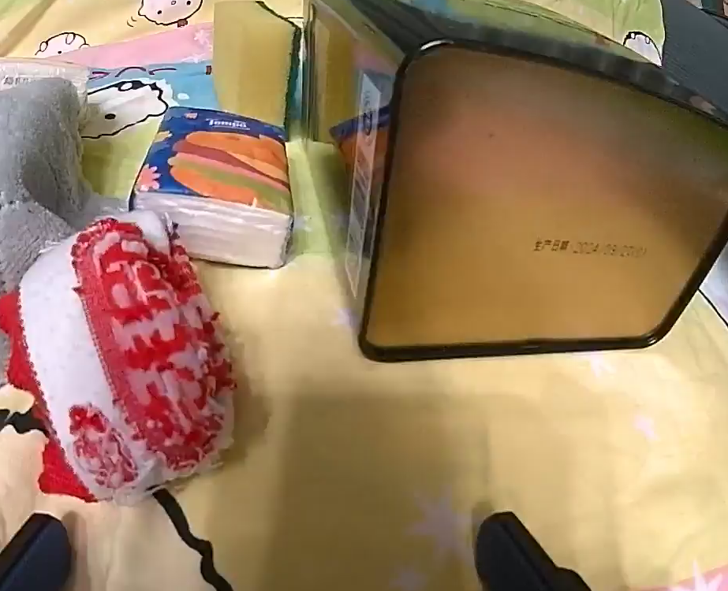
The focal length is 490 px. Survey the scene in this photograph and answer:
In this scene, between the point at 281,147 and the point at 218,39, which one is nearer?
the point at 281,147

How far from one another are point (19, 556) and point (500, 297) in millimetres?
131

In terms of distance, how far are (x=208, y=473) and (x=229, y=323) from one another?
0.160ft

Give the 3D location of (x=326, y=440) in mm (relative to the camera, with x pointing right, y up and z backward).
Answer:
(-9, -36, -117)

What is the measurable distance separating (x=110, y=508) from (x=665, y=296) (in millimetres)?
180

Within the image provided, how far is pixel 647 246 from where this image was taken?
127 mm

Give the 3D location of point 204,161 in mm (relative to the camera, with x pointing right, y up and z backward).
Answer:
(-50, 46, -149)

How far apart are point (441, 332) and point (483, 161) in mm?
54

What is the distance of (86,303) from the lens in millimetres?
87

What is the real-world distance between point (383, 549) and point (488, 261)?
74mm

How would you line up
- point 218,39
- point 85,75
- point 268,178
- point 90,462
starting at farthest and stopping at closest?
1. point 218,39
2. point 85,75
3. point 268,178
4. point 90,462

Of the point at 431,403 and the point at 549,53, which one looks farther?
the point at 431,403

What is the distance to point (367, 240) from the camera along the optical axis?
11.5 centimetres

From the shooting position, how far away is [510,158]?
9.9cm

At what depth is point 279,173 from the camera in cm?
16.1

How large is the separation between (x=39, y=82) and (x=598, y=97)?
0.190 metres

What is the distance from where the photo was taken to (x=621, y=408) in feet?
0.460

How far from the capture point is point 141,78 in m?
0.284

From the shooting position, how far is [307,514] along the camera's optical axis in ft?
0.333

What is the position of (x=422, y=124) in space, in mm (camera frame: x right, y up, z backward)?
(12, 34, -91)

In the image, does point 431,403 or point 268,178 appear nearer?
point 431,403

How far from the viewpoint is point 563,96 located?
0.296ft

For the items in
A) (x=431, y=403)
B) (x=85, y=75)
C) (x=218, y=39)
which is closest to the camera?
(x=431, y=403)
